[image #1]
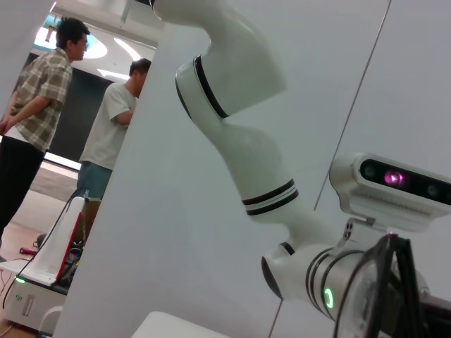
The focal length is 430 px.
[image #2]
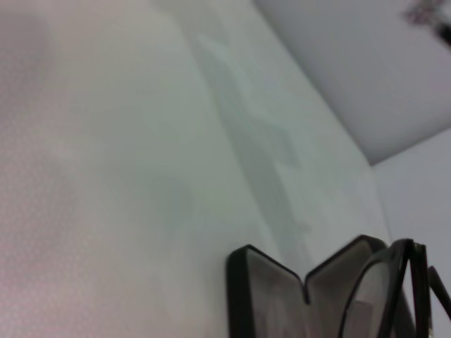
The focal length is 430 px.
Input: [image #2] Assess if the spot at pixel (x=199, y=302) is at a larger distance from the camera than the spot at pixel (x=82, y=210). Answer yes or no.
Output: yes
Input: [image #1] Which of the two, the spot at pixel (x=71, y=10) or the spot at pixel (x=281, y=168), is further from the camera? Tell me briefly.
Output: The spot at pixel (x=71, y=10) is further.
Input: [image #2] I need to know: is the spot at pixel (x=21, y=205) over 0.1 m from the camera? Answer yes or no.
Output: yes
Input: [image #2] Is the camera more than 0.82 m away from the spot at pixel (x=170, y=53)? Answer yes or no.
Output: no
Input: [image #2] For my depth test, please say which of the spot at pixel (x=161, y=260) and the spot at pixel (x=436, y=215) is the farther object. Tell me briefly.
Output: The spot at pixel (x=436, y=215) is the more distant one.
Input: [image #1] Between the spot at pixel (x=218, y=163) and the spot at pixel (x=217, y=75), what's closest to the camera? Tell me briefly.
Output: The spot at pixel (x=217, y=75) is nearer the lens.
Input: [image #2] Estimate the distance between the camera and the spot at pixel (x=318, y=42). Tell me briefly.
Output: 0.584 m.
